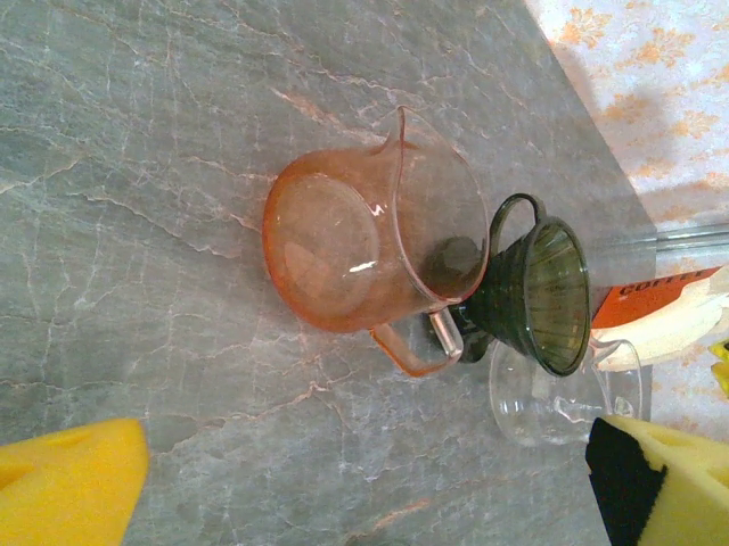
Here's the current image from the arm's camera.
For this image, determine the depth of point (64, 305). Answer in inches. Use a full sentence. Point (64, 305) appears at a camera distance of 6.9 in.
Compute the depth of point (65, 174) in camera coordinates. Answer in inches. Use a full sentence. The distance from the camera to point (65, 174) is 7.0 in.
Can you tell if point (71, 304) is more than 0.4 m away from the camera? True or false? false
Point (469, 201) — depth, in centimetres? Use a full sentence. The camera sees point (469, 201) at a depth of 22.9 cm.
